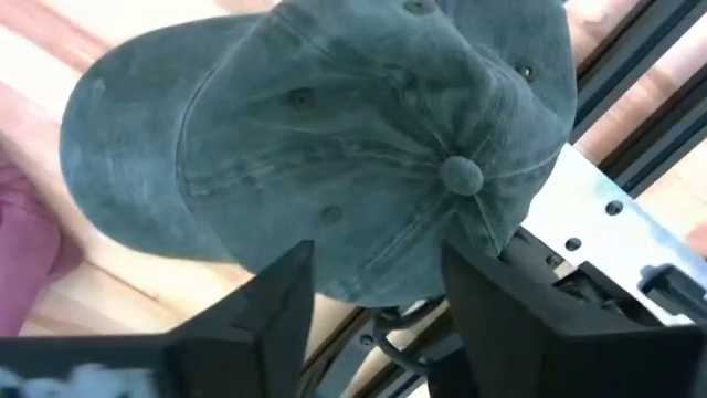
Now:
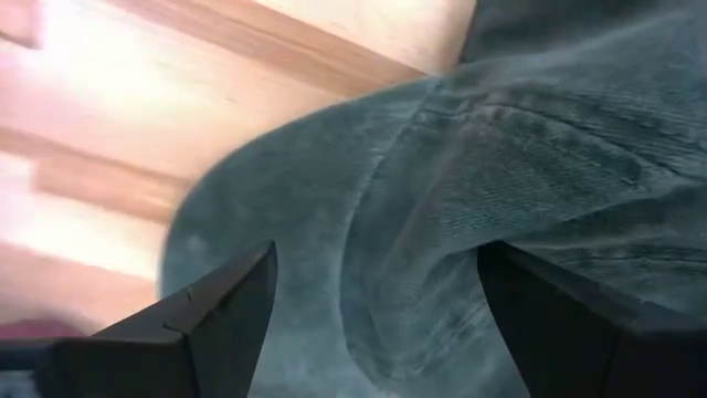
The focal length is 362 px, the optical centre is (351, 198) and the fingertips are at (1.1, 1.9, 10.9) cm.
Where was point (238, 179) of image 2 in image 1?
[140, 50]
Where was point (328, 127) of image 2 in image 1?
[210, 30]
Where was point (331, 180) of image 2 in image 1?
[197, 61]
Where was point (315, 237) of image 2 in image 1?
[174, 95]
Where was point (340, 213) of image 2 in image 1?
[195, 82]
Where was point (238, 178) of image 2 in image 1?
[140, 49]
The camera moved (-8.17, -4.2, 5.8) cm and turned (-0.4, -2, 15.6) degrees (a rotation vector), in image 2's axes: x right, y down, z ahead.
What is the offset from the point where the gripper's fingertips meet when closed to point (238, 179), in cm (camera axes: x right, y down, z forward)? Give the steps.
Same point in image 1: (140, 50)
Lens distortion: small
With the camera's turn undone = (140, 50) rotated by (0.4, 2, -15.6) degrees = (125, 110)
Parallax in x = 125 − 238 = -113 px
Pixels from centre = 125 − 351 = -226 px
Depth = (focal length × move right − pixels from centre × move ahead) / parallax = (362 × (-8.17) − (-226) × 5.8) / (-113) = (-2957.54 − (-1310.8)) / (-113) = -1646.74 / (-113) = 14.6 cm
Right of the camera = (x − centre x) × depth / focal length = (238 − 351) × 14.6 / 362 = -4.6 cm
Down from the camera = (y − centre y) × depth / focal length = (179 − 198) × 14.6 / 362 = -0.8 cm
Offset = (right, down, depth) − fingertips = (-4.6, -0.8, 14.6) − (1.1, 1.9, 10.9) = (-5.7, -2.7, 3.7) cm
If I closed now, would that point be between the fingertips? no
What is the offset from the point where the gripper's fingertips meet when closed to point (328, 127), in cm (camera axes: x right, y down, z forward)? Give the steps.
Same point in image 1: (210, 30)
Lens distortion: small
With the camera's turn undone = (210, 30) rotated by (0.4, 2, -15.6) degrees = (184, 71)
Parallax in x = 184 − 328 = -144 px
Pixels from centre = 184 − 351 = -167 px
Depth = (focal length × move right − pixels from centre × move ahead) / parallax = (362 × (-8.17) − (-167) × 5.8) / (-144) = (-2957.54 − (-968.6)) / (-144) = -1988.94 / (-144) = 13.8 cm
Right of the camera = (x − centre x) × depth / focal length = (328 − 351) × 13.8 / 362 = -0.9 cm
Down from the camera = (y − centre y) × depth / focal length = (127 − 198) × 13.8 / 362 = -2.7 cm
Offset = (right, down, depth) − fingertips = (-0.9, -2.7, 13.8) − (1.1, 1.9, 10.9) = (-2.0, -4.6, 2.9) cm
If I closed now, would that point be between the fingertips? no
